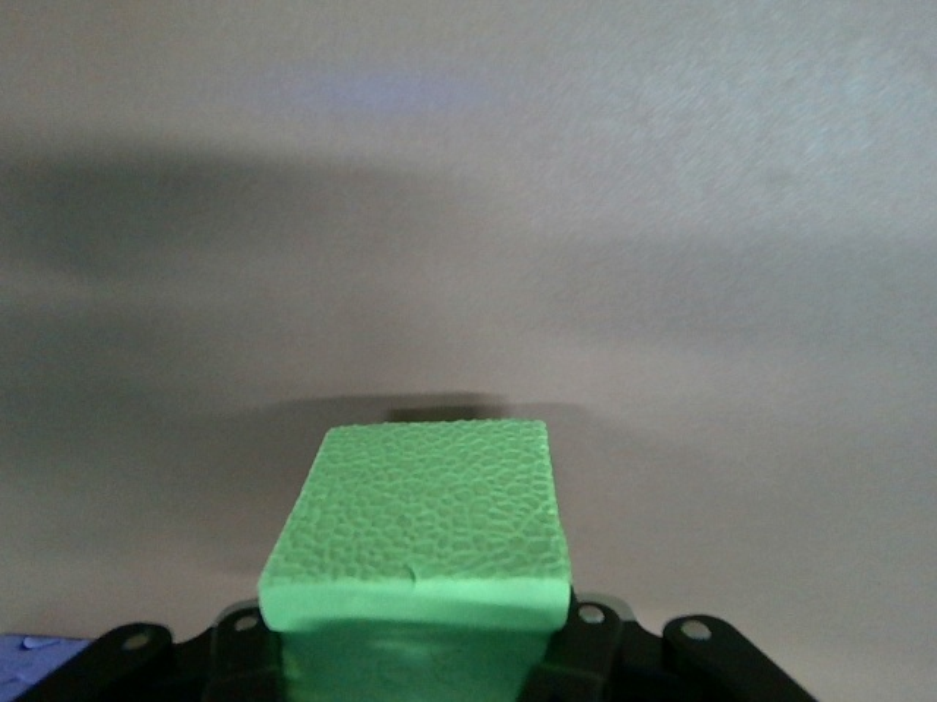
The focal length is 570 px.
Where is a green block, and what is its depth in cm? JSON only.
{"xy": [425, 522], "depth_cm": 11.4}
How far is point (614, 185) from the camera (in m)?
0.160
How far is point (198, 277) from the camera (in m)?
0.170
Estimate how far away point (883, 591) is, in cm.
20.2
